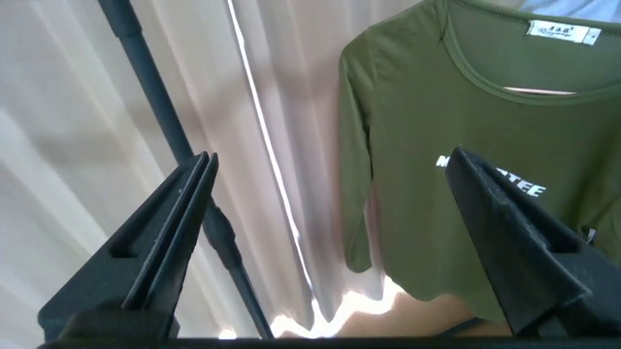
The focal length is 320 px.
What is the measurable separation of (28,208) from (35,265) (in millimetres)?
158

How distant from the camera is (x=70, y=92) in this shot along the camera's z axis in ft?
1.514

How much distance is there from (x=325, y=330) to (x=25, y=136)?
91.6 centimetres

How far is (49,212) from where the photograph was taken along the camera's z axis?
22.47 inches

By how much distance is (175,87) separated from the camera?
50.0 centimetres

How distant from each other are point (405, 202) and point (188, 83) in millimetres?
389

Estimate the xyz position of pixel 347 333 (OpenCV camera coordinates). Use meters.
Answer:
(0.130, 0.514, 1.009)

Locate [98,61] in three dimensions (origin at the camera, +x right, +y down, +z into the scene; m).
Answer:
(-0.296, -0.158, 0.445)

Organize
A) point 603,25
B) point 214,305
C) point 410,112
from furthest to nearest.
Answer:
1. point 214,305
2. point 410,112
3. point 603,25

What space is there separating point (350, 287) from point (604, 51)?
2.592 ft

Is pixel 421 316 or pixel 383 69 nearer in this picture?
pixel 383 69

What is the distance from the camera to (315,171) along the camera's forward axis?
2.112 ft

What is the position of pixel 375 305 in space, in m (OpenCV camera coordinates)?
(0.221, 0.435, 1.031)

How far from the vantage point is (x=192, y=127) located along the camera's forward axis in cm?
54.8

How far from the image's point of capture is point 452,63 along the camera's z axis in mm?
351

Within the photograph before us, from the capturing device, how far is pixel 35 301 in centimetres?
69.5

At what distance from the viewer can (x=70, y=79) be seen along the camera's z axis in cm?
45.1

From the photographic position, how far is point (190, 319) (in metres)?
0.882

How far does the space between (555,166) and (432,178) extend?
0.459 feet

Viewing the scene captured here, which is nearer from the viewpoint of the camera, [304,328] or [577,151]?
[577,151]

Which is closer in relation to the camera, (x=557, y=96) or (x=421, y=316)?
(x=557, y=96)

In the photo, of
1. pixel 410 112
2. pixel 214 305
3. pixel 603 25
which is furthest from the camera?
pixel 214 305

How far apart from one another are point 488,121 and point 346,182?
242 millimetres
